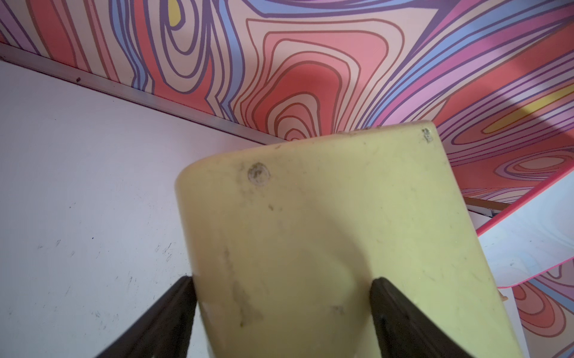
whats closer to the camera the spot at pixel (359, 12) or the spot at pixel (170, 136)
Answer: the spot at pixel (359, 12)
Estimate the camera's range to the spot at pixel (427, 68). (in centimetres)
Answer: about 25 centimetres
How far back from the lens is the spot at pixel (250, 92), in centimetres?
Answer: about 30 centimetres
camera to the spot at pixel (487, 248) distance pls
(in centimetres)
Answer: about 28 centimetres
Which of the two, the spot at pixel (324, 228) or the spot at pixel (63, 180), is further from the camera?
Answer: the spot at pixel (63, 180)
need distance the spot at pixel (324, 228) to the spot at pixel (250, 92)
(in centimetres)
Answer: about 26 centimetres
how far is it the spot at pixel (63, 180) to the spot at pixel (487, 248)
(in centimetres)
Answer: about 55 centimetres
